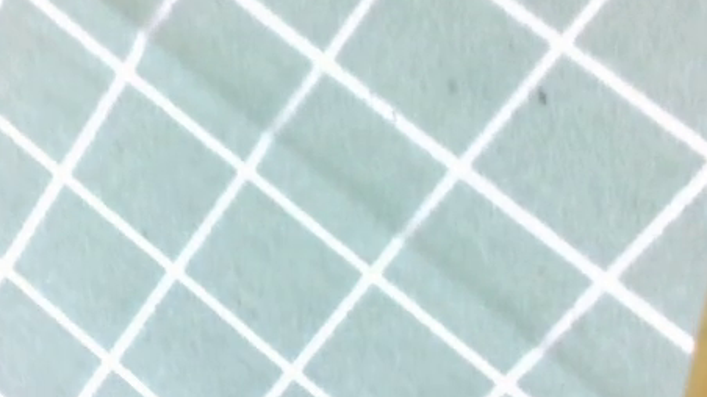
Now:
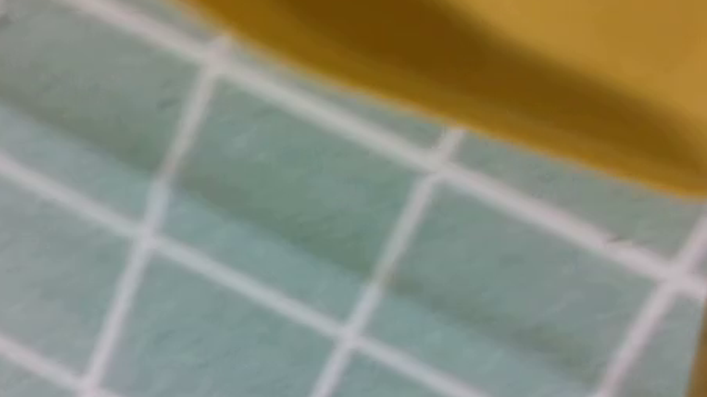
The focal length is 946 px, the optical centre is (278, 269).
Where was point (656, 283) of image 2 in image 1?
[441, 171]
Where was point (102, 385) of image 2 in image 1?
[68, 176]
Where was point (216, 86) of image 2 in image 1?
out of view
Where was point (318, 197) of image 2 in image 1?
[242, 67]
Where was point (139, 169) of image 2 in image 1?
[130, 23]
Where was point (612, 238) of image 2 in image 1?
[420, 134]
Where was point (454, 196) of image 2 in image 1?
[328, 84]
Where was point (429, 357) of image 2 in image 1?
[290, 197]
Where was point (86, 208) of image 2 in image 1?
[88, 43]
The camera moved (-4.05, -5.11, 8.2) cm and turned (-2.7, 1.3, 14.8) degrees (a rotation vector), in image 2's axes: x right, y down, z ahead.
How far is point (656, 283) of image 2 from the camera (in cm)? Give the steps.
In image 1: (441, 171)
Lens distortion: small
Corrected for the turn = (441, 171) rotated by (2.7, -1.3, -14.8) degrees = (384, 91)
Parallax in x = 384 − 656 = -272 px
Pixels from centre = 384 − 278 = 106 px
Depth = (focal length × move right − pixels from centre × move ahead) / parallax = (946 × (-4.05) − 106 × 8.2) / (-272) = (-3831.3 − 869.2) / (-272) = -4700.5 / (-272) = 17.3 cm
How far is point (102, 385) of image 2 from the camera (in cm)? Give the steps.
In image 1: (68, 176)
Lens distortion: small
Corrected for the turn = (68, 176) rotated by (2.7, -1.3, -14.8) degrees = (22, 191)
Parallax in y = 191 − 385 = -194 px
Pixels from centre = 191 − 269 = -78 px
Depth = (focal length × move down − pixels from centre × move ahead) / parallax = (946 × (-5.11) − (-78) × 8.2) / (-194) = (-4834.06 − (-639.6)) / (-194) = -4194.46 / (-194) = 21.6 cm
